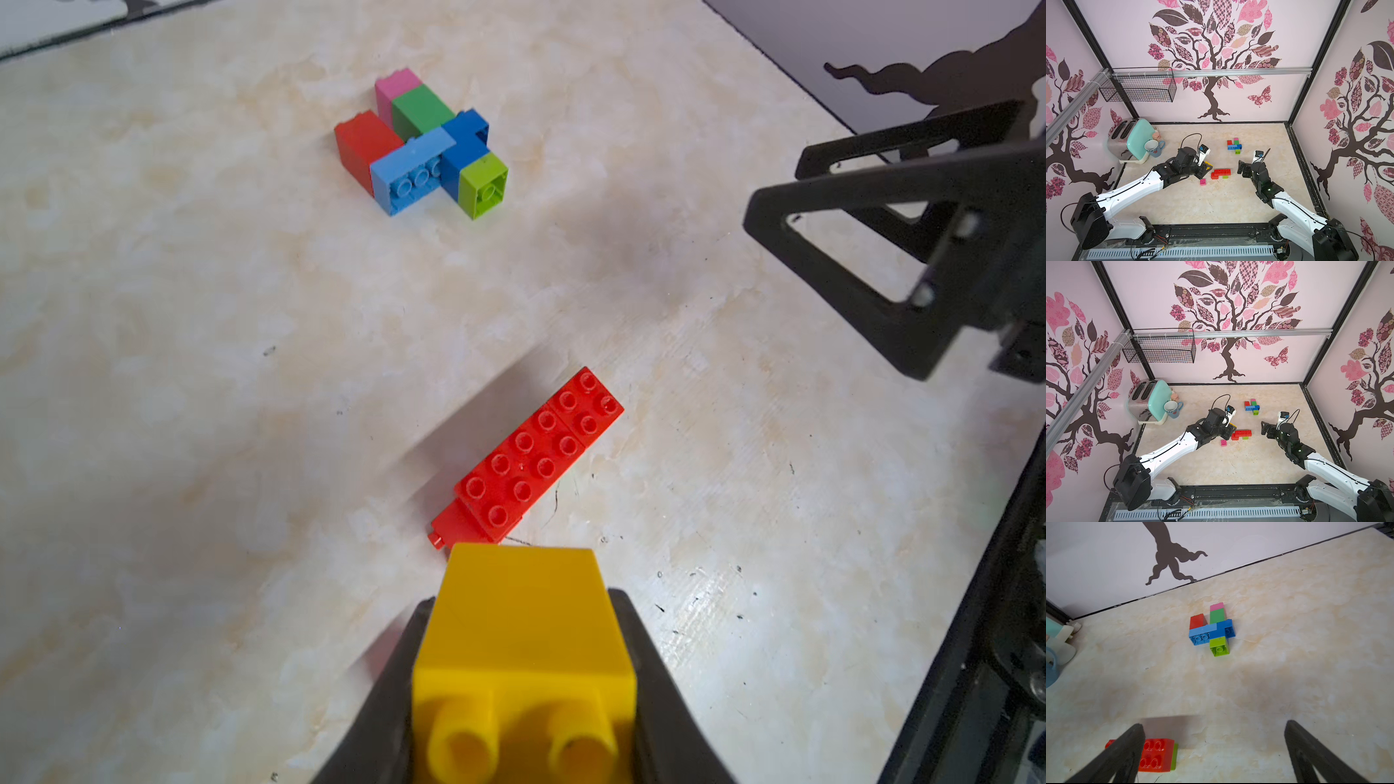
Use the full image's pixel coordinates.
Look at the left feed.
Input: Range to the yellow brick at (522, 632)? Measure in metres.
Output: 0.072
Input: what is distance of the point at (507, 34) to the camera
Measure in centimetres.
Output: 40.9
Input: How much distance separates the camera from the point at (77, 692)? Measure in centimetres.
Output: 20.5
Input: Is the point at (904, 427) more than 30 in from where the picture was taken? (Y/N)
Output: N
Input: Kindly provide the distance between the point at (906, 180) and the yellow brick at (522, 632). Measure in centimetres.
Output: 16.5
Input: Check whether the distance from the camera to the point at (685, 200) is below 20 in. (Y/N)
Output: Y
